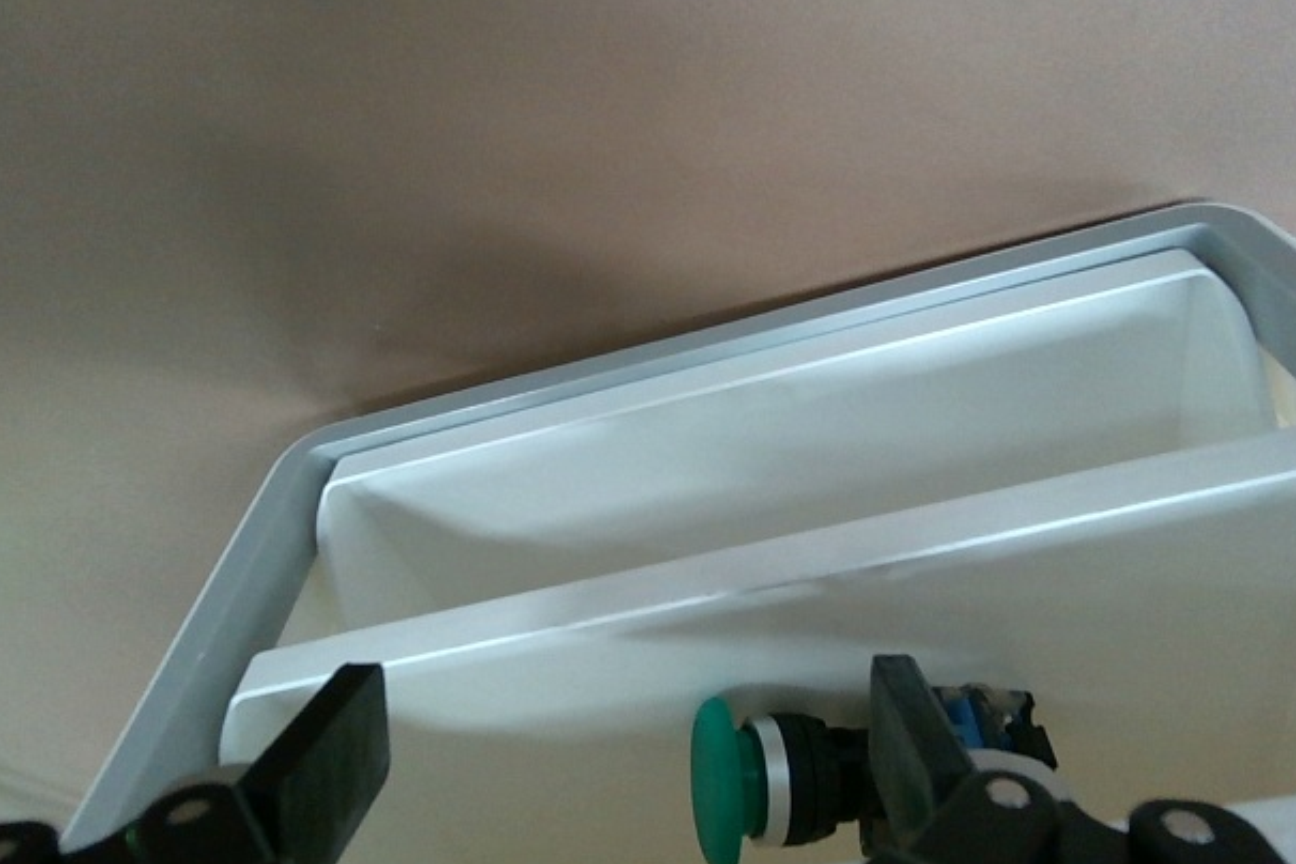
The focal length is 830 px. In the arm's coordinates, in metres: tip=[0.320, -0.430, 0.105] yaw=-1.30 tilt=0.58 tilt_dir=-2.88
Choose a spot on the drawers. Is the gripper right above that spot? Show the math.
Drawers: pixel (623, 764)
Where the gripper would land: (634, 591)
Gap right in the image ≈ -0.006 m
Gap up in the image ≈ -0.062 m
Image right, in the arm's axes = (cos(yaw), sin(yaw)) = (cos(-1.30), sin(-1.30)) = (0.267, -0.964)
Image up, in the arm's axes = (-sin(yaw), cos(yaw)) = (0.964, 0.267)
Move = gap right × image right + gap up × image up = -0.006 × (0.267, -0.964) + (-0.062) × (0.964, 0.267) = (-0.061, -0.011) m
New position = tip + move = (0.320, -0.430) + (-0.061, -0.011) = (0.259, -0.441) m
Length of the move = √((-0.061)² + (-0.011)²) = 0.062 m
Lined up (within 0.02 m)? 0.062 ≥ 0.02, so no
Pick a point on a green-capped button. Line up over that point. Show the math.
Green-capped button: pixel (741, 773)
Where the gripper would land: (634, 591)
Gap right in the image ≈ 0.023 m
Gap up in the image ≈ -0.037 m
Image right, in the arm's axes = (cos(yaw), sin(yaw)) = (cos(-1.30), sin(-1.30)) = (0.267, -0.964)
Image up, in the arm's axes = (-sin(yaw), cos(yaw)) = (0.964, 0.267)
Move = gap right × image right + gap up × image up = 0.023 × (0.267, -0.964) + (-0.037) × (0.964, 0.267) = (-0.030, -0.032) m
New position = tip + move = (0.320, -0.430) + (-0.030, -0.032) = (0.290, -0.462) m
Length of the move = √((-0.030)² + (-0.032)²) = 0.044 m
Lined up to begin with (within 0.02 m)? 0.044 ≥ 0.02, so no
